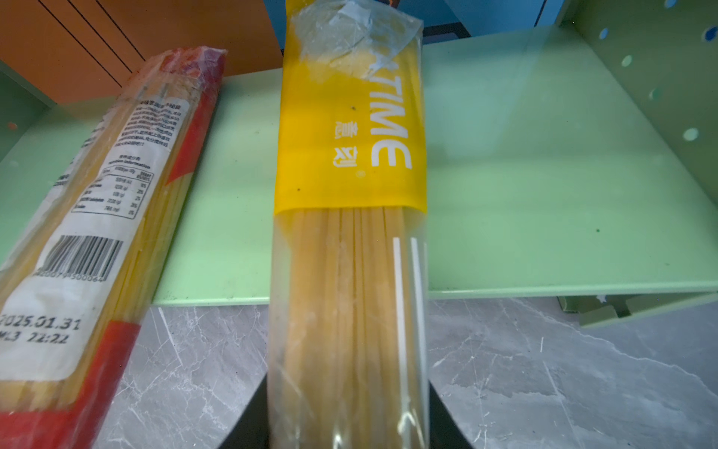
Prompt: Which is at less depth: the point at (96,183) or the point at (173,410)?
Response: The point at (96,183)

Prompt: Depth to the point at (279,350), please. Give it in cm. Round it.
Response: 8 centimetres

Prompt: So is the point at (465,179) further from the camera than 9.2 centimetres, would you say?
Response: Yes

